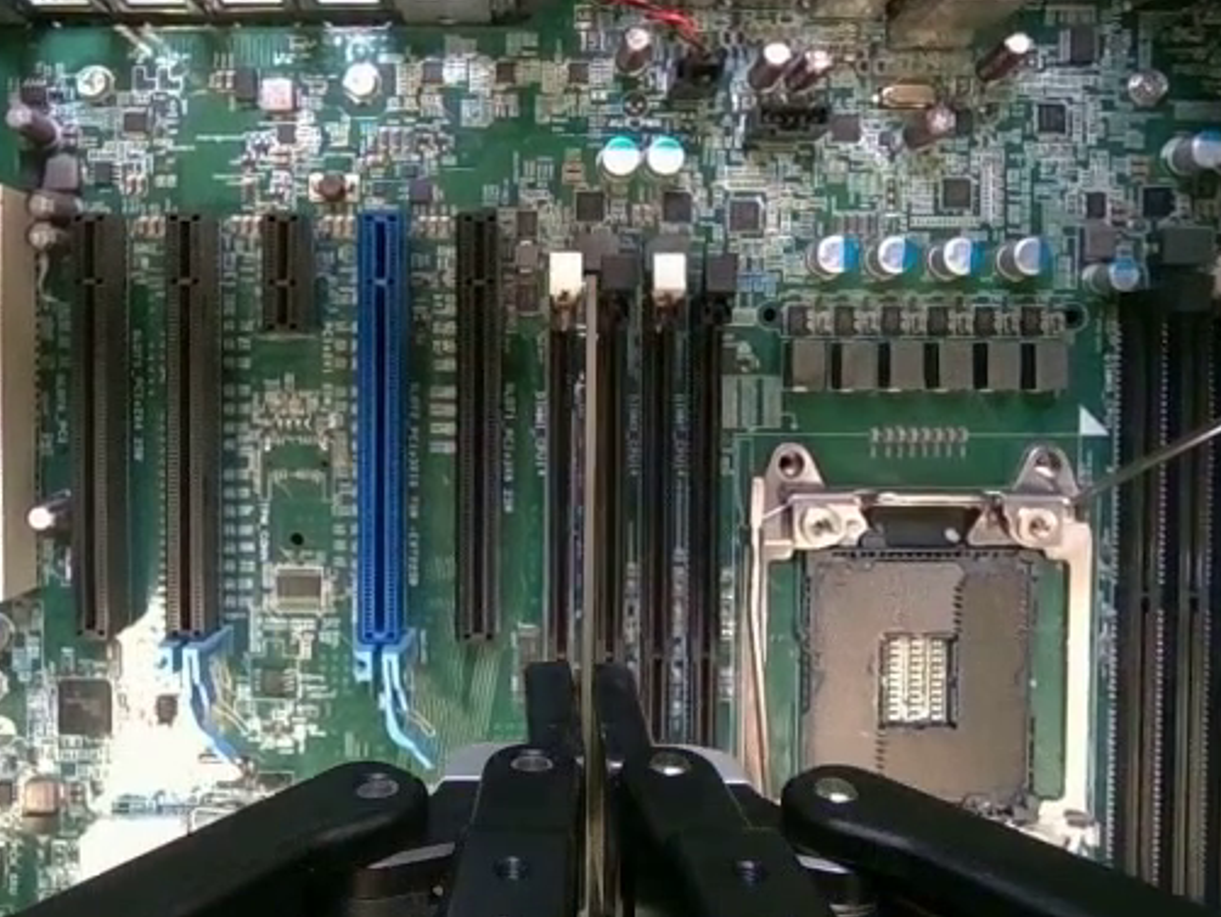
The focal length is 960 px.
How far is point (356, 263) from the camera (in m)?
0.209
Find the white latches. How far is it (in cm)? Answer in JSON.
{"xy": [570, 271], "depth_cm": 19.1}
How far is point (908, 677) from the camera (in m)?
0.207
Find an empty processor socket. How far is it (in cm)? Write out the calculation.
Pixel: (913, 645)
Endpoints: (803, 666), (1029, 682)
Size in the image = sqrt((1029 - 803)^2 + (682 - 666)^2) = 227 px
Actual size: about 5.0 cm
Distance = focal length * actual size / size in the image = 960 * 5.0 / 227 = 21.1 cm
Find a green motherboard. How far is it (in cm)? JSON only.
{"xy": [293, 122], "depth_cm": 20.8}
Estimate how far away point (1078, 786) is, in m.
0.208
